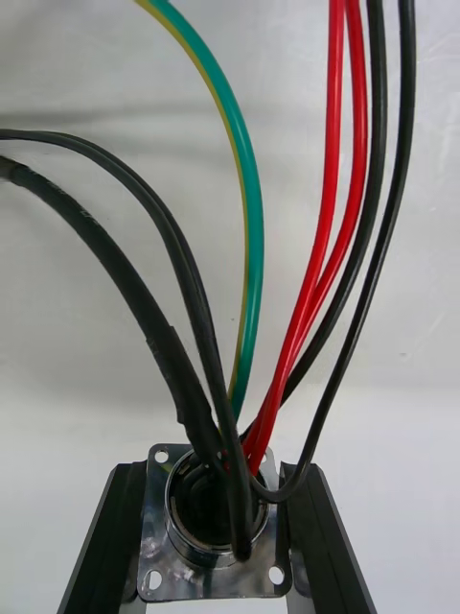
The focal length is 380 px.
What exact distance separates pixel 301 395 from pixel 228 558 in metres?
0.066

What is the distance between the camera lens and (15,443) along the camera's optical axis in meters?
0.162

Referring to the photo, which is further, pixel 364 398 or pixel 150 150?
pixel 364 398

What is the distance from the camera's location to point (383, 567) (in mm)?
168

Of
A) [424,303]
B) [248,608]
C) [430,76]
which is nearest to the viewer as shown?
[430,76]

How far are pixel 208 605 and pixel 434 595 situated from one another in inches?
4.23

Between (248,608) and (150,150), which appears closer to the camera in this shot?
(150,150)

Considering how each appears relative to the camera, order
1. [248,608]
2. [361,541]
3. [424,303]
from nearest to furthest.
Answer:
[424,303] → [361,541] → [248,608]

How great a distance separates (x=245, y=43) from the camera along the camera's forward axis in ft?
0.326

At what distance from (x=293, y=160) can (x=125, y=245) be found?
0.195 ft

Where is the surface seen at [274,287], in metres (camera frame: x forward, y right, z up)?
(0.124, 0.016, 0.006)

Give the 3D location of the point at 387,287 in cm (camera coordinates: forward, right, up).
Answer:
(12.0, 5.2, 0.6)

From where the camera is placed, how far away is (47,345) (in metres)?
0.141

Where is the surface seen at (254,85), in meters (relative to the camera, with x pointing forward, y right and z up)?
(0.103, 0.008, 0.061)

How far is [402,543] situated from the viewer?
0.161 m

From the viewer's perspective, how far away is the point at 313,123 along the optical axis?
0.105 metres

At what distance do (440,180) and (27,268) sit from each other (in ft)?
0.442

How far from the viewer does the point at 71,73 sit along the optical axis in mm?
106

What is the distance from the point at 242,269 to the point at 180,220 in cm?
2.5

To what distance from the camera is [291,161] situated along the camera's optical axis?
0.109m

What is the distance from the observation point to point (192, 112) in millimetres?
107

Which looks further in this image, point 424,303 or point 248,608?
point 248,608

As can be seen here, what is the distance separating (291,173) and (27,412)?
13.8 cm
